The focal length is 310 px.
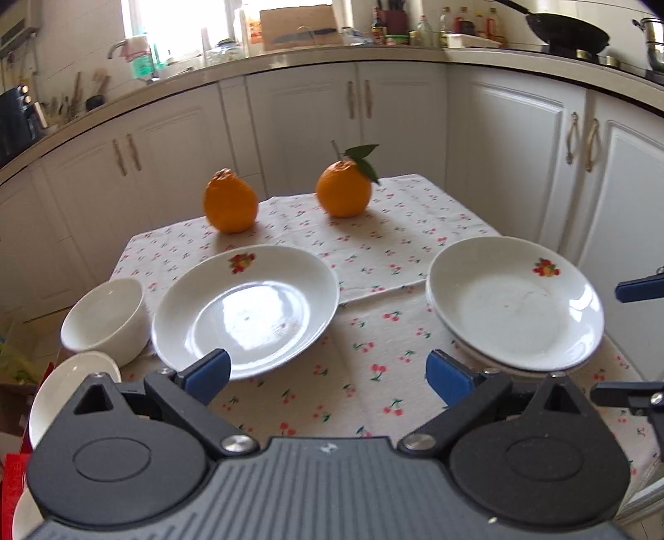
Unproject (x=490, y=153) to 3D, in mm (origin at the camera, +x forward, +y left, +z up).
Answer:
(905, -563, 439)

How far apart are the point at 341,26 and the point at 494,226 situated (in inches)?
46.60

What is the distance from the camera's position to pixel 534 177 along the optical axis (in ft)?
2.419

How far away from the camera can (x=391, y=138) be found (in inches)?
42.44

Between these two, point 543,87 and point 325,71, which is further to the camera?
point 325,71

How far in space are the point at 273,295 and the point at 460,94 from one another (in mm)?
1085

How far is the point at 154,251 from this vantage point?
43.0cm

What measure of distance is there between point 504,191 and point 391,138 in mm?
463

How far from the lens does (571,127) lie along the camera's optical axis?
0.525 meters

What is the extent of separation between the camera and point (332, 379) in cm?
24.0

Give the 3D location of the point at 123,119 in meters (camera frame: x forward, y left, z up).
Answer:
(0.761, 0.685, 0.535)

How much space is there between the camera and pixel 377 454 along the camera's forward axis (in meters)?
0.054

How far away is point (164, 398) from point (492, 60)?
1.052 m

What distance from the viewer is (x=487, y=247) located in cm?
31.0

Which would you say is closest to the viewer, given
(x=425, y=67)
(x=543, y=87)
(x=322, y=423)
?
(x=322, y=423)

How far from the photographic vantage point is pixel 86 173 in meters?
0.817

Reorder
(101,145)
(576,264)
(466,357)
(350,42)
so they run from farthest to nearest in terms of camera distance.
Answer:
(350,42) → (101,145) → (576,264) → (466,357)

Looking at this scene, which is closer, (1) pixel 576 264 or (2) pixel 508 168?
(1) pixel 576 264

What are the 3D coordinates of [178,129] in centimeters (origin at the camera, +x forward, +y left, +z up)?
(85.7, 50.1, 49.8)

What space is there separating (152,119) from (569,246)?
1.349 meters

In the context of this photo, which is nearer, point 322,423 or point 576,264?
point 322,423

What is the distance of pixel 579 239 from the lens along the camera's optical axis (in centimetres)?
63.9

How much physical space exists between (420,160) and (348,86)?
0.427 meters
